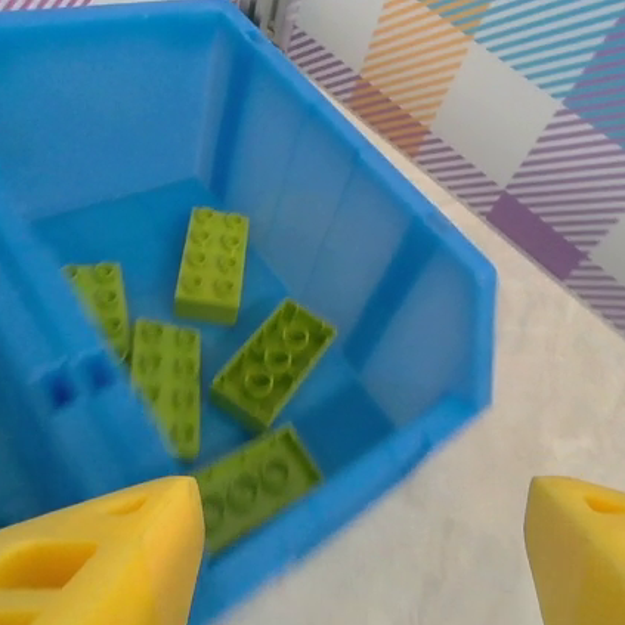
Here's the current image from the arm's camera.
Work out how far the lime green brick near 209,290 is from the bright blue plastic bin tray near 64,138. Answer in a sentence.
Answer: That's roughly 10.2 cm.
Tell me the width of the lime green brick near 209,290 in the real world. Tell me briefly.
Answer: Best guess: 3.1 cm.
